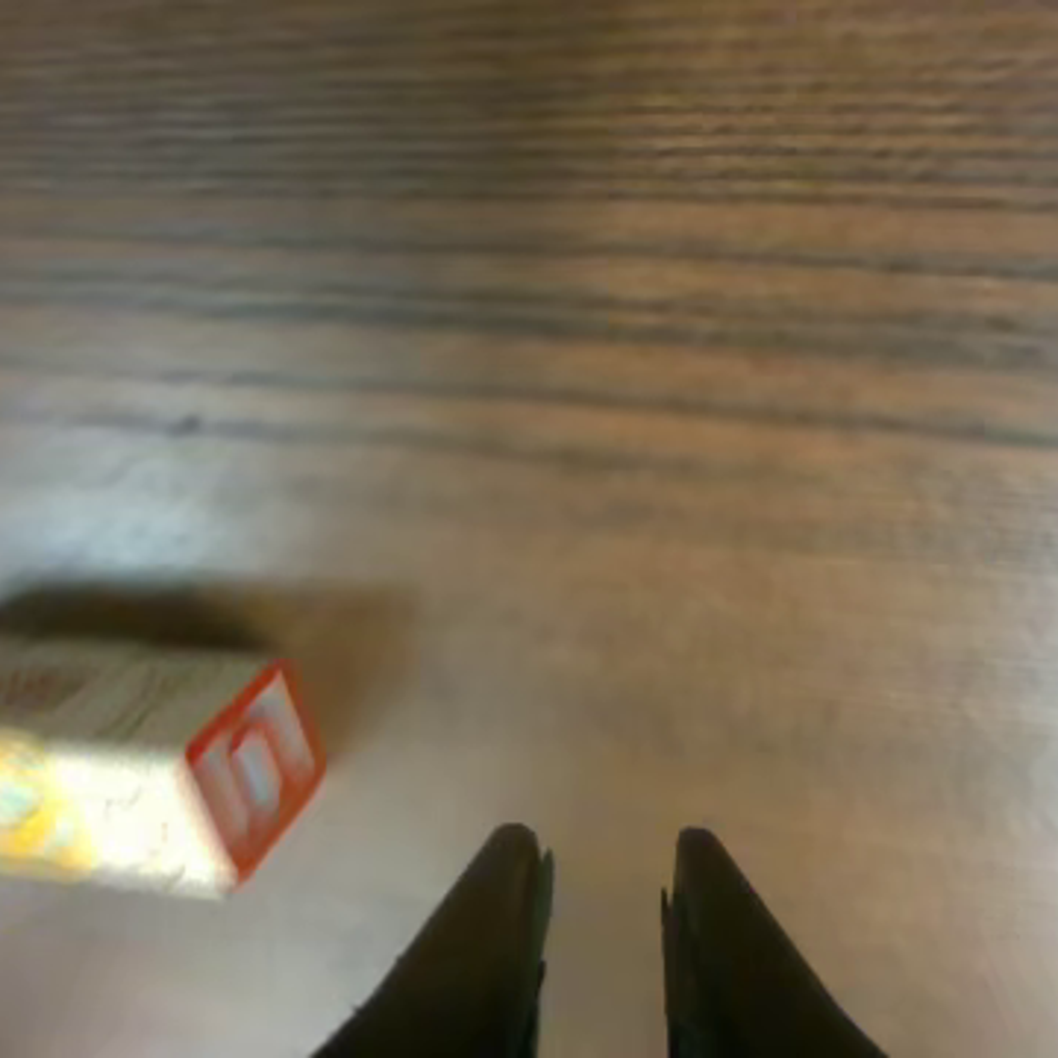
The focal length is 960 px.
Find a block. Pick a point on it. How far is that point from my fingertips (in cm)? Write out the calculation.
Where the fingertips would meet: pixel (597, 875), depth ≈ 9.5 cm
Block: pixel (57, 759), depth ≈ 15.6 cm
Ahead = object depth − fingertip depth = 15.6 − 9.5 = 6.1 cm
Right of the fingertips ≈ -8.9 cm
Down from the fingertips ≈ 0.4 cm
Distance = √(ahead² + right² + down²) = √(6.1² + (-8.9)² + 0.4²) = 10.8 cm
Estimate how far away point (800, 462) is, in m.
0.13
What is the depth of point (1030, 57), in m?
0.10
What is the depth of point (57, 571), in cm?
17.9
